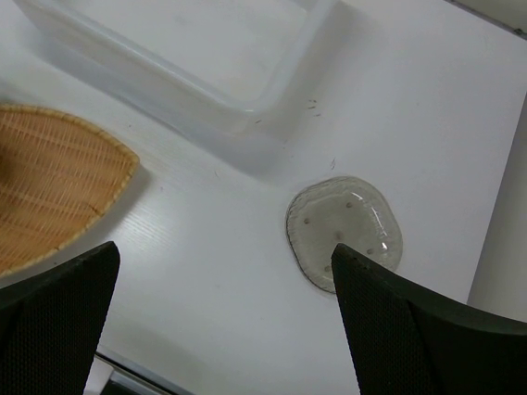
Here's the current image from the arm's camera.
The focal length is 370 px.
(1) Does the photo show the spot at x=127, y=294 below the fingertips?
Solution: Yes.
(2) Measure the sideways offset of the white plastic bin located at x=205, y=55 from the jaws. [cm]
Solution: From here, 4.5 cm left.
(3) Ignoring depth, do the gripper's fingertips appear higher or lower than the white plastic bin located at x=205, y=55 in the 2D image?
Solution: In the 2D image, the gripper's fingertips appear lower than the white plastic bin located at x=205, y=55.
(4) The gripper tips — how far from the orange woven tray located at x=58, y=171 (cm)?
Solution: About 37.3 cm straight-line.
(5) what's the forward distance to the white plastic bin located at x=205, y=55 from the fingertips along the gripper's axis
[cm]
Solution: Roughly 41.4 cm.
